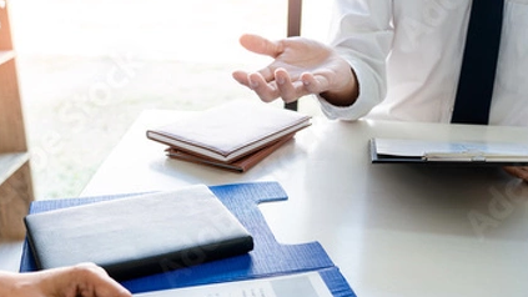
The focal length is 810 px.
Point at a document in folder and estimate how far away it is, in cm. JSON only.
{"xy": [466, 154], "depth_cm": 93.0}
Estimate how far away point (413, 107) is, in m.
1.46
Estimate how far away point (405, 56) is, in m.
1.43
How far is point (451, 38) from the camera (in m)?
1.37
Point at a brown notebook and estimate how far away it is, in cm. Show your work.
Location: (230, 130)
Edge pixels: (150, 139), (310, 119)
Size in the image = √((310 - 150)² + (139 - 119)²) = 161 px
Real size ≈ 21.7 cm
Distance from the camera = focal length · real size / size in the image = 810 · 21.7 / 161 = 109.2 cm
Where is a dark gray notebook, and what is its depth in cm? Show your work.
Location: (140, 232)
Edge pixels: (28, 240), (242, 227)
Size in the image = √((242 - 28)² + (240 - 227)²) = 214 px
Real size ≈ 22.0 cm
Distance from the camera = focal length · real size / size in the image = 810 · 22.0 / 214 = 83.3 cm
